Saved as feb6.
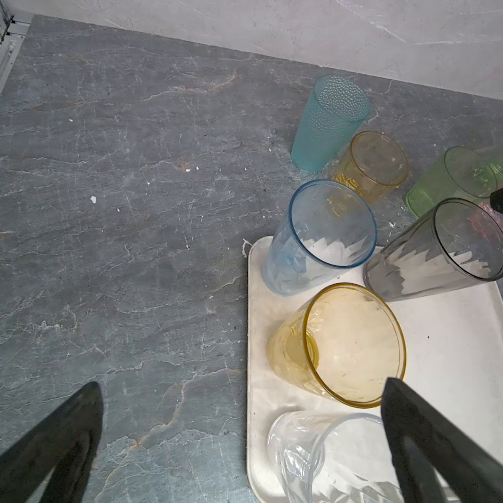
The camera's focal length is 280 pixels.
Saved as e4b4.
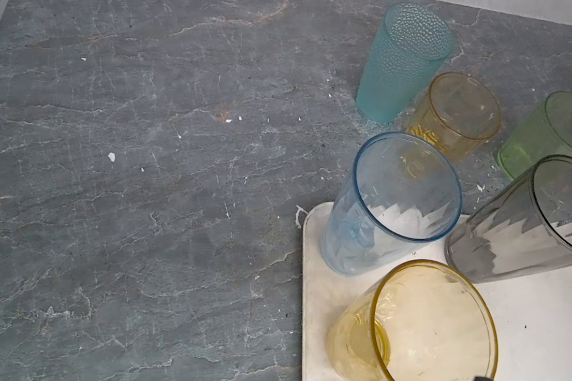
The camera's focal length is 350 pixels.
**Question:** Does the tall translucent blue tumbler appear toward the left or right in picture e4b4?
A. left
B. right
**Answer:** B

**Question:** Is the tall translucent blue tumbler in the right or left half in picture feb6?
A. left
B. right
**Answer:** B

